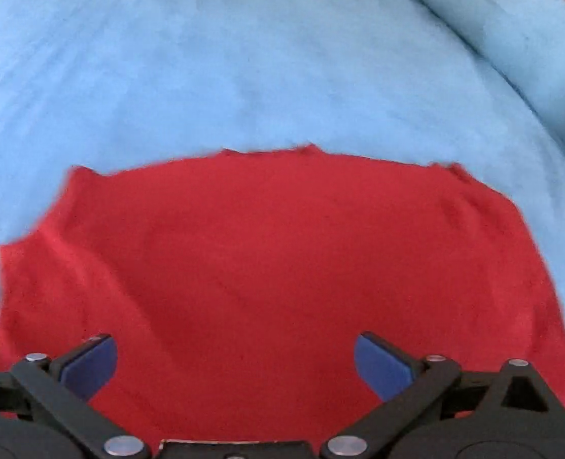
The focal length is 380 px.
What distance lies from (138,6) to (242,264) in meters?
0.603

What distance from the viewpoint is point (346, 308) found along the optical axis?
252 millimetres

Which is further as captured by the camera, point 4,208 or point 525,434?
point 4,208

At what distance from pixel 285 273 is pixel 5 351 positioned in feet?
0.656

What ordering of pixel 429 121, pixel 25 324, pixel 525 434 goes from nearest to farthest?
1. pixel 525 434
2. pixel 25 324
3. pixel 429 121

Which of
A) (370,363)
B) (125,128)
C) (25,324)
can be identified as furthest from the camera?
(125,128)

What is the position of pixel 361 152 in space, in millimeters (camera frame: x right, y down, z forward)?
(80, -77, 372)

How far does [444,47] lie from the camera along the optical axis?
0.599 meters

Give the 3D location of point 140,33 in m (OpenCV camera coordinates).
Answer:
(-0.211, -0.311, 0.505)

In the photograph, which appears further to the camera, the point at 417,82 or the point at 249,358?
the point at 417,82

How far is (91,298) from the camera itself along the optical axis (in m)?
0.225

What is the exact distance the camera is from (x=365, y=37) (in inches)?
22.66

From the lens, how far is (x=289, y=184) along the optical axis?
321 mm

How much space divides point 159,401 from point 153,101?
319 mm

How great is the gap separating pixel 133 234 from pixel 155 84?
23.0 cm

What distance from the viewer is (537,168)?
41.1cm

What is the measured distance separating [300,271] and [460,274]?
0.134 m

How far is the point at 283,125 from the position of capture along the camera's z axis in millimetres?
384

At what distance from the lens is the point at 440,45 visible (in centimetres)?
60.6

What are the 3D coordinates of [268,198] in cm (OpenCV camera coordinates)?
(-1.2, -2.5, 30.8)

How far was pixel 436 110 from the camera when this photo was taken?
1.475ft

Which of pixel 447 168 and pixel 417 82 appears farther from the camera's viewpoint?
pixel 417 82

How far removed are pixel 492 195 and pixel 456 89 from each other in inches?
9.37
